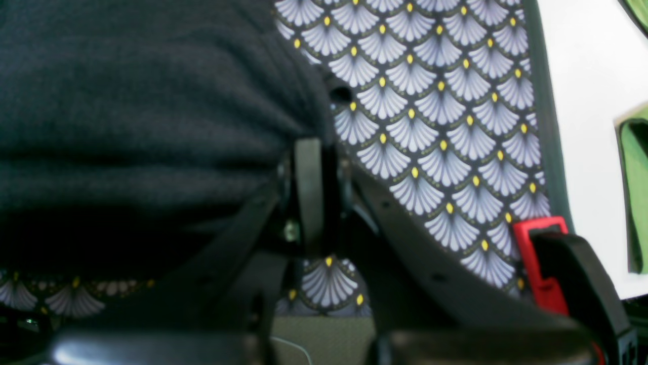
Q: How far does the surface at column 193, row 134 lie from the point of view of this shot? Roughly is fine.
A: 14 cm.
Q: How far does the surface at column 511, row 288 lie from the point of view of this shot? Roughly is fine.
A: 17 cm.
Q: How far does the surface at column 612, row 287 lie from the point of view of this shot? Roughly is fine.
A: 14 cm.
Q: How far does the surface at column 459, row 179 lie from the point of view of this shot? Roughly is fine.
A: 17 cm.
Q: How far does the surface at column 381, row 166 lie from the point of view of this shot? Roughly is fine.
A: 17 cm.
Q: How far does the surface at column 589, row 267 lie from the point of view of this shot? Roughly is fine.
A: 14 cm.
